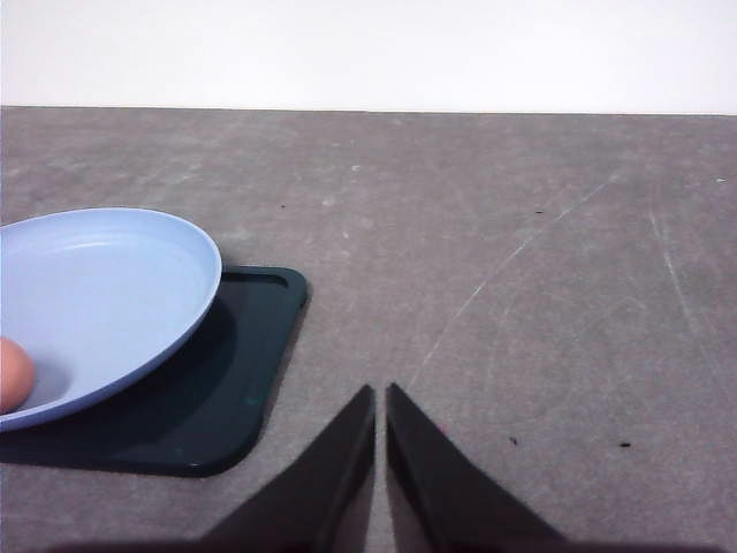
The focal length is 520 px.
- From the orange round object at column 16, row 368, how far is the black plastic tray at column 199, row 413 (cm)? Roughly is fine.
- 9 cm
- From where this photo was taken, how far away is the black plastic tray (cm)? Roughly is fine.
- 26 cm
